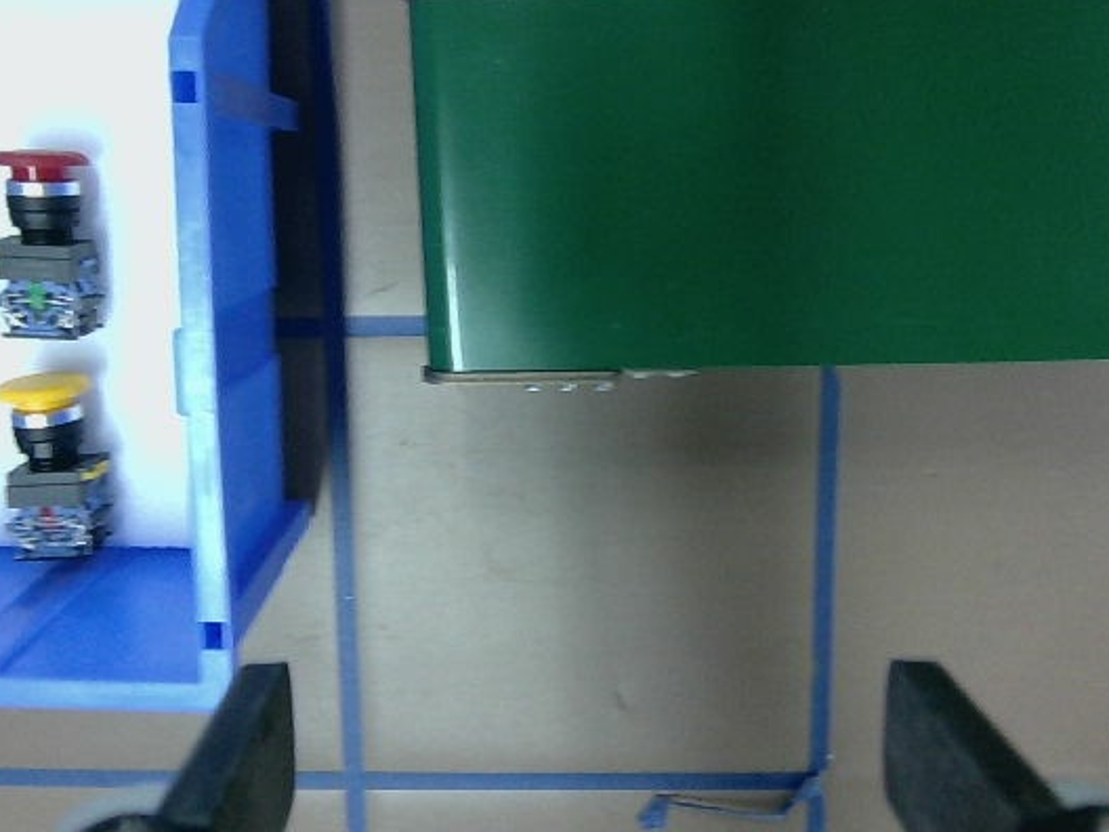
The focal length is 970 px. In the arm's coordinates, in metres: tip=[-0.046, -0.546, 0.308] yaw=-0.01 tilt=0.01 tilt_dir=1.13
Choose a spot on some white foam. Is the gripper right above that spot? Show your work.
White foam: at (19, 59)
Going straight down, the gripper lands at: (550, 383)
Offset right in the picture ≈ -0.227 m
Offset up in the picture ≈ 0.153 m
Picture right, in the arm's axes = (cos(yaw), sin(yaw)) = (cos(-0.01), sin(-0.01)) = (1.000, -0.010)
Picture up, in the arm's axes = (-sin(yaw), cos(yaw)) = (0.010, 1.000)
Move = offset right * picture right + offset up * picture up = -0.227 * (1.000, -0.010) + 0.153 * (0.010, 1.000) = (-0.225, 0.155) m
Target = tip + move = (-0.046, -0.546) + (-0.225, 0.155) = (-0.271, -0.391) m
Length of the move = sqrt((-0.225)^2 + 0.155^2) = 0.273 m
Lined up (within 0.02 m)? 0.273 >= 0.02, so no
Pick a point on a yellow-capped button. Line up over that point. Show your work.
Yellow-capped button: at (43, 391)
Going straight down, the gripper lands at: (550, 383)
Offset right in the picture ≈ -0.217 m
Offset up in the picture ≈ 0.011 m
Picture right, in the arm's axes = (cos(yaw), sin(yaw)) = (cos(-0.01), sin(-0.01)) = (1.000, -0.010)
Picture up, in the arm's axes = (-sin(yaw), cos(yaw)) = (0.010, 1.000)
Move = offset right * picture right + offset up * picture up = -0.217 * (1.000, -0.010) + 0.011 * (0.010, 1.000) = (-0.217, 0.013) m
Target = tip + move = (-0.046, -0.546) + (-0.217, 0.013) = (-0.263, -0.533) m
Length of the move = sqrt((-0.217)^2 + 0.013^2) = 0.217 m
Lined up to begin with (within 0.02 m)? 0.217 >= 0.02, so no
